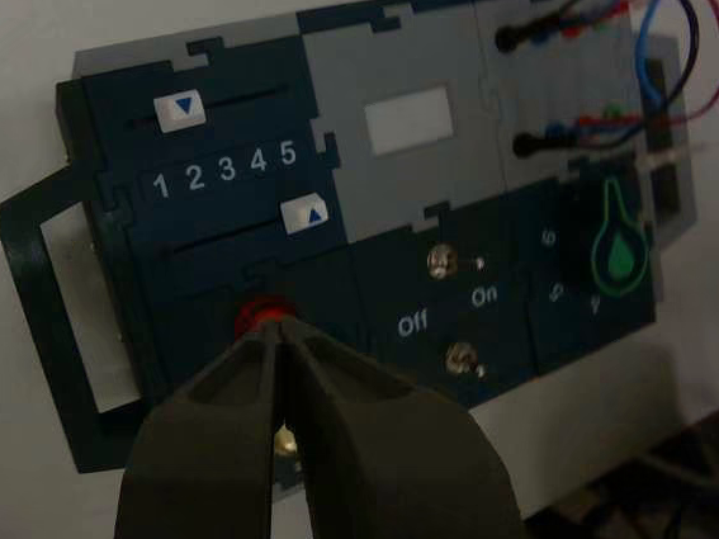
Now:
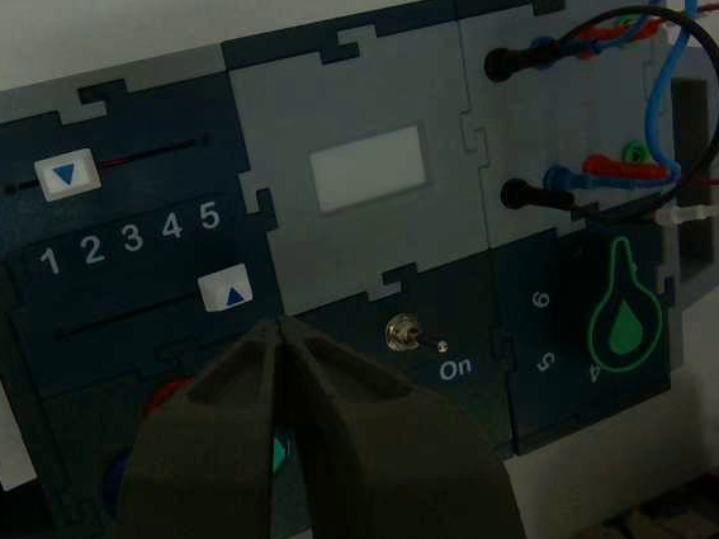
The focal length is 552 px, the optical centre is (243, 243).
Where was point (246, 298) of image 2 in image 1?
[323, 217]
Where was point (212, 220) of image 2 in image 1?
[290, 156]
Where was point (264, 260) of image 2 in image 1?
[330, 192]
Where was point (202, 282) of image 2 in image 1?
[284, 206]
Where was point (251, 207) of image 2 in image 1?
[320, 147]
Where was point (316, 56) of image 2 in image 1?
[368, 26]
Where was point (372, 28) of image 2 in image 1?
[409, 5]
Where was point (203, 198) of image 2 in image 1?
[283, 137]
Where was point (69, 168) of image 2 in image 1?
[187, 100]
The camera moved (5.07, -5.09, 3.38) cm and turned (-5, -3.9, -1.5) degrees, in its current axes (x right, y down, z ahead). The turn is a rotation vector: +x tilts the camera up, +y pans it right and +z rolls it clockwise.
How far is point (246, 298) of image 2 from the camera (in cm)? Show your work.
In image 1: (323, 217)
Lens distortion: small
Corrected for the turn = (323, 217) rotated by (5, 3.9, 1.5) degrees = (364, 170)
Parallax in y = 170 - 298 = -128 px
Pixels from centre = 170 - 243 = -73 px
Depth = (focal length · move down - pixels from centre · move ahead) / parallax = (552 · (-5.09) - (-73) · 3.38) / (-128) = (-2809.68 - (-246.74)) / (-128) = -2562.94 / (-128) = 20.0 cm
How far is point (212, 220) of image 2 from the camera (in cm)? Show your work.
In image 1: (290, 156)
Lens distortion: small
Corrected for the turn = (290, 156) rotated by (5, 3.9, 1.5) degrees = (332, 107)
Parallax in x = 332 - 212 = 120 px
Pixels from centre = 332 - 243 = 89 px
Depth = (focal length · move right - pixels from centre · move ahead) / parallax = (552 · 5.07 - 89 · 3.38) / 120 = (2798.64 - 300.82) / 120 = 2497.82 / 120 = 20.8 cm
